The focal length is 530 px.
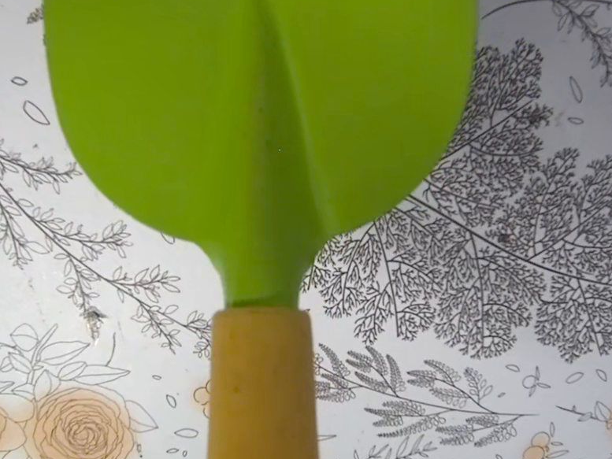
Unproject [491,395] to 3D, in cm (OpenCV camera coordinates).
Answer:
(7.5, 6.5, 22.0)

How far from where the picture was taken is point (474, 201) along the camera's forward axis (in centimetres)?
19.6

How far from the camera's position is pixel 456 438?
0.222m

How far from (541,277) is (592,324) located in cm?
3.3

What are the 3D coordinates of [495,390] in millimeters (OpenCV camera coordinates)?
(76, 62, 219)

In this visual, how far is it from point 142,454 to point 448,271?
0.134 m

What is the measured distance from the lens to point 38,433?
0.183 meters

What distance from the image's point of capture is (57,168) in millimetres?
163

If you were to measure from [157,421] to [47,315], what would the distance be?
0.055 meters

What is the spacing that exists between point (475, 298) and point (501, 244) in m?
0.021

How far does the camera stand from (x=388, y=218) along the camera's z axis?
191 mm

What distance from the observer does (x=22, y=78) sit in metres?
0.155

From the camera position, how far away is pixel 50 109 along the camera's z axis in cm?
15.9

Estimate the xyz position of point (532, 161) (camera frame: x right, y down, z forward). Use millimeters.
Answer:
(78, -21, 197)

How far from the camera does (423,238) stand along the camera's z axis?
0.196 meters

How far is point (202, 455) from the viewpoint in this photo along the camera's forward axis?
0.199 metres

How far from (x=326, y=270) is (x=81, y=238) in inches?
3.33

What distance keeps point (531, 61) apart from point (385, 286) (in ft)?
0.274
